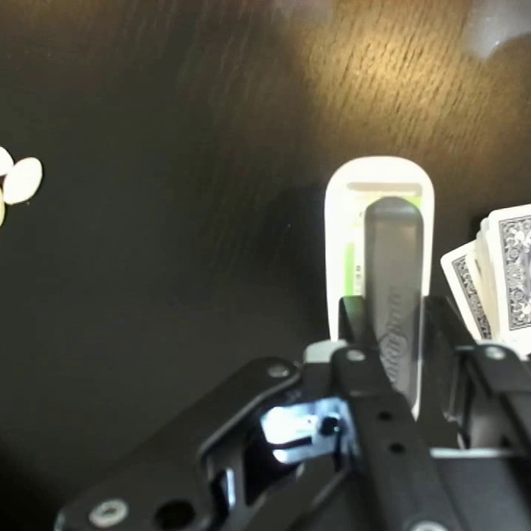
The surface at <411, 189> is 8.1 cm above the tabletop.
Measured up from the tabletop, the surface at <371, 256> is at 9.1 cm.
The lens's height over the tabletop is 24.8 cm.
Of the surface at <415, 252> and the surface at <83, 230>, the surface at <415, 252> is higher.
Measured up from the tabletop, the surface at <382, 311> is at 9.2 cm.
